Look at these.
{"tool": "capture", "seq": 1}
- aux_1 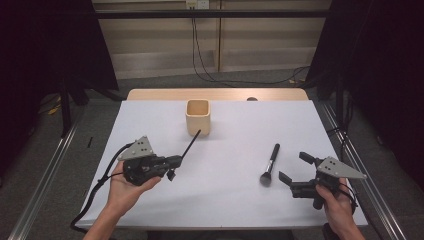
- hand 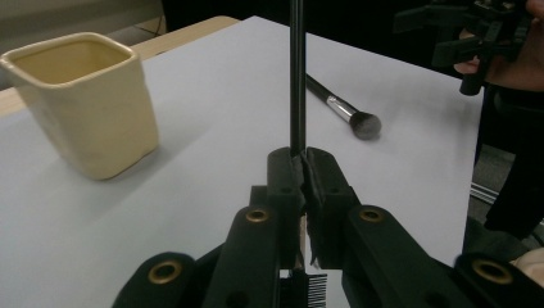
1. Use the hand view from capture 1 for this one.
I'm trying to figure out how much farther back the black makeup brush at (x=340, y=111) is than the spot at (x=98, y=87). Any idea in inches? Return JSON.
{"result_in": 6.4}
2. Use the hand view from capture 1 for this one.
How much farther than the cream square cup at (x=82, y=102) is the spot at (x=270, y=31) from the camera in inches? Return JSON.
{"result_in": 14.9}
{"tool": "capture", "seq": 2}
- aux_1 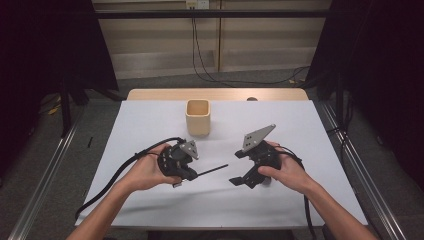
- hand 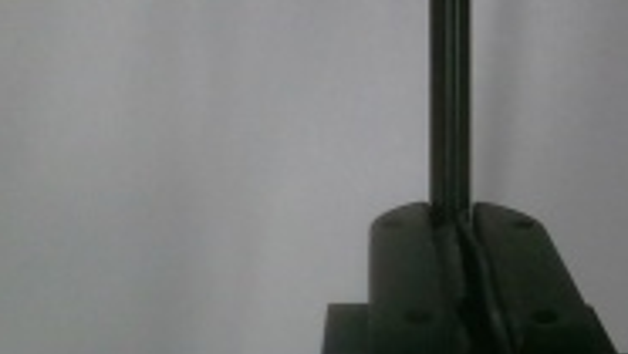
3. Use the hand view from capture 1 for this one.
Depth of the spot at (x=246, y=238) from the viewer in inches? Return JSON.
{"result_in": 2.5}
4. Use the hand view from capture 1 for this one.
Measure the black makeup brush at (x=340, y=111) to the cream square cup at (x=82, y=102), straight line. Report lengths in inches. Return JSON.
{"result_in": 11.5}
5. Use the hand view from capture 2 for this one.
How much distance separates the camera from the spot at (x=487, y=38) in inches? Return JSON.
{"result_in": 7.7}
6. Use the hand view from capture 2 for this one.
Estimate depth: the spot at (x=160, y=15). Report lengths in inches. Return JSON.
{"result_in": 7.9}
